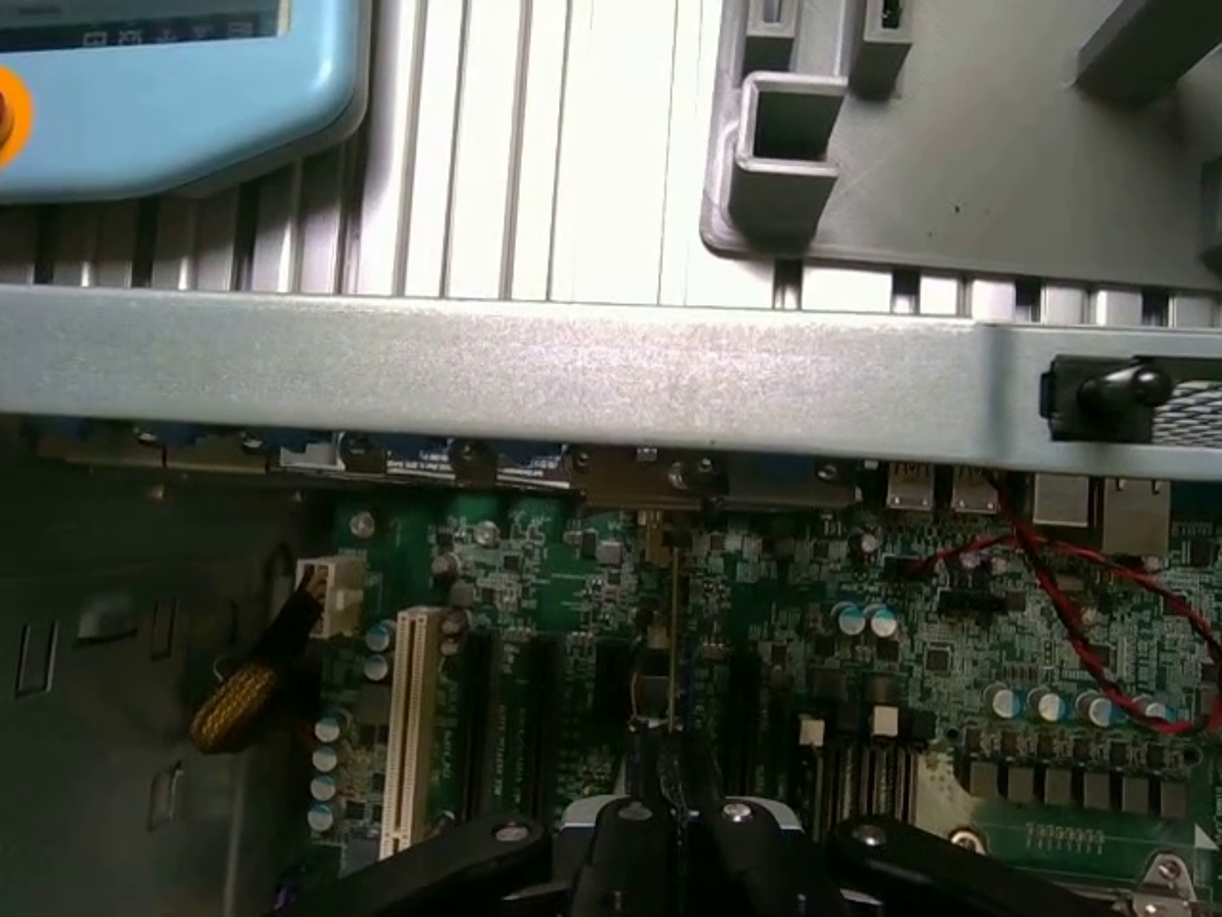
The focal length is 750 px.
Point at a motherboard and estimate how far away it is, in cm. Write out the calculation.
Position in the image: (537, 621)
Edges: (324, 672), (1106, 698)
Span in the image = √((1106 − 324)² + (698 − 672)²) = 782 px
True span ≈ 23.8 cm
Depth = focal length × true span / span in the image = 750 × 23.8 / 782 = 22.8 cm
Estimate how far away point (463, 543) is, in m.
0.243
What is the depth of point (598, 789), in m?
0.234
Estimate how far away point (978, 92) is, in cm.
24.9
